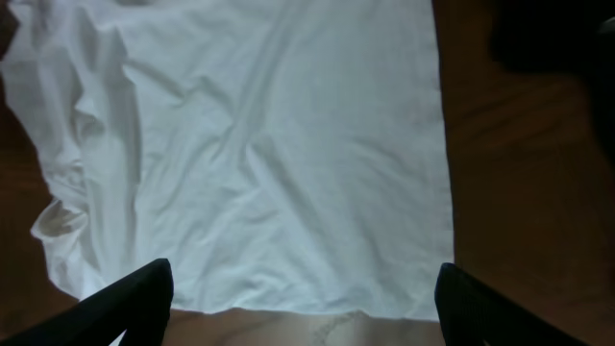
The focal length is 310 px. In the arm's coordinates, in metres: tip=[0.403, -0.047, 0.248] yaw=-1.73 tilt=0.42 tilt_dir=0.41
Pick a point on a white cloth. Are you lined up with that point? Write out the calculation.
White cloth: at (232, 118)
Spot straight below the gripper: (360, 185)
Gap right in the image: about -0.154 m
Gap up in the image: about 0.076 m
Image right, in the arm's axes = (cos(yaw), sin(yaw)) = (cos(-1.73), sin(-1.73)) = (-0.159, -0.987)
Image up, in the arm's axes = (-sin(yaw), cos(yaw)) = (0.987, -0.159)
Move = gap right * image right + gap up * image up = -0.154 * (-0.159, -0.987) + 0.076 * (0.987, -0.159) = (0.099, 0.140) m
Goal = tip + move = (0.403, -0.047) + (0.099, 0.140) = (0.502, 0.093) m
Length of the move = sqrt(0.099^2 + 0.140^2) = 0.171 m
Lined up (within 0.02 m)? 0.171 >= 0.02, so no
